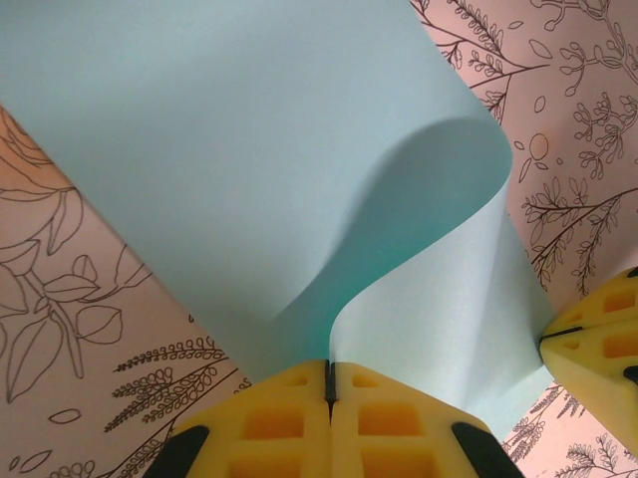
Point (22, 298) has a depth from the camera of 77 mm.
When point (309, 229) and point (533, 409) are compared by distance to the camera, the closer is point (309, 229).
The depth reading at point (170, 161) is 85 mm.
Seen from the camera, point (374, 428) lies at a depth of 71 mm.
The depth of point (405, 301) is 112 mm.
